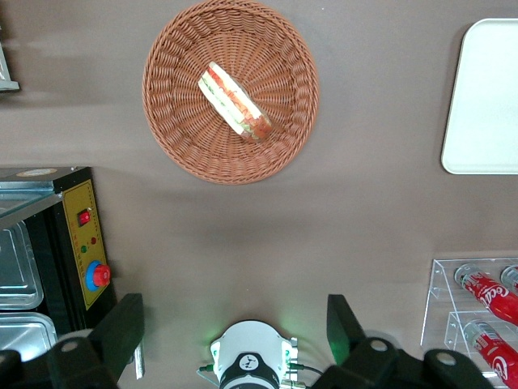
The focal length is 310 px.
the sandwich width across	52 mm
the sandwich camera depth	479 mm
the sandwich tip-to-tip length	147 mm
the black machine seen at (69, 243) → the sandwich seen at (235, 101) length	367 mm
